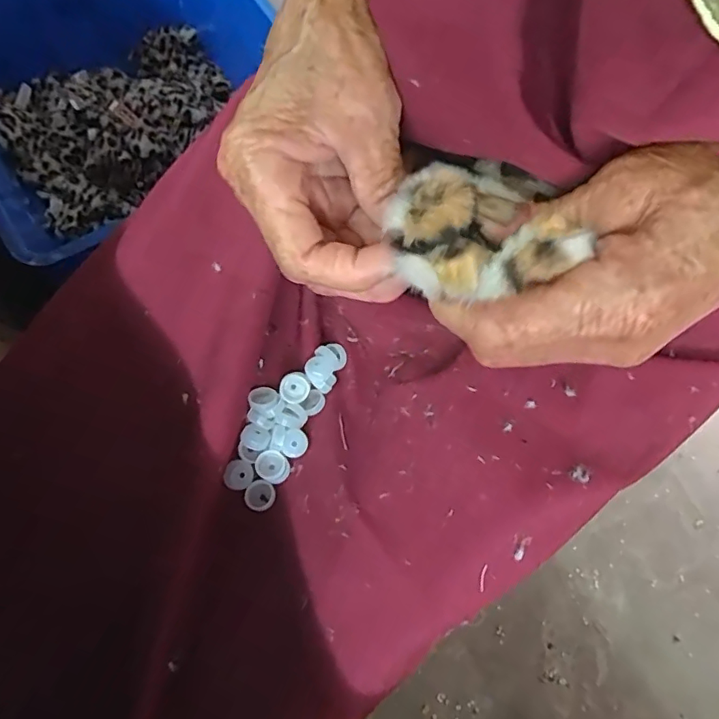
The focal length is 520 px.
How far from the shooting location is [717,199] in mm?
157

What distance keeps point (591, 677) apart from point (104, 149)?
1.187m

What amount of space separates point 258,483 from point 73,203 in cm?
82.7

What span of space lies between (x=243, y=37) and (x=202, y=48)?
0.107 m

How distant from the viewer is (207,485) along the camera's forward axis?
0.864 ft

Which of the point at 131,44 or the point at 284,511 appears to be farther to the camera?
the point at 131,44

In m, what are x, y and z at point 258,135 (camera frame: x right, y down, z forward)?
(-0.036, -0.079, 0.185)

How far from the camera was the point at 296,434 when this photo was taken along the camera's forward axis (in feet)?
0.990

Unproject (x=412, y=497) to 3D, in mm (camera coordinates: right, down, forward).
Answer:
(26, 68, 256)

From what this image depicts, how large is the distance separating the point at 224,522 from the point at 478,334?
0.187 meters

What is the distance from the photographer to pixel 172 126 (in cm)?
94.5

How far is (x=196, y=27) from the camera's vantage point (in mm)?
1047

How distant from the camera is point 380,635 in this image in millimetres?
240

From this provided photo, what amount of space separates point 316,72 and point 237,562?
0.779ft

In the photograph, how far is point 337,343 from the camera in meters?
0.323

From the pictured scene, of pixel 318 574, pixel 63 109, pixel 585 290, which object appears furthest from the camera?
pixel 63 109

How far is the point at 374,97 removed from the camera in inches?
7.17

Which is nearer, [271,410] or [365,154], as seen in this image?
[365,154]

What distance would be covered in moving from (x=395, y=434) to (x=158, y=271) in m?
0.162

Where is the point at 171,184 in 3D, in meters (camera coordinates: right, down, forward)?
(-0.111, -0.103, 0.308)

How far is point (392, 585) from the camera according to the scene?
0.243 metres

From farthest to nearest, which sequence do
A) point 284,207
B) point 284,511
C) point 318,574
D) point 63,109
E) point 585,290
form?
1. point 63,109
2. point 284,511
3. point 318,574
4. point 284,207
5. point 585,290

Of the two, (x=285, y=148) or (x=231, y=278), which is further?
(x=231, y=278)
